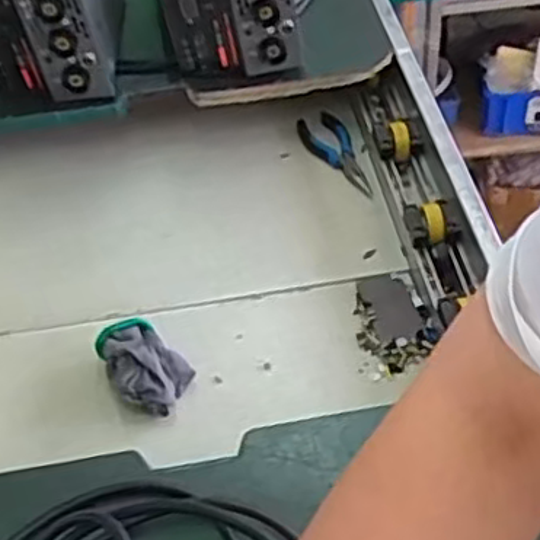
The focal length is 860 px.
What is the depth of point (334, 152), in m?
1.060
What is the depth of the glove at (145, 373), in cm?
83.9
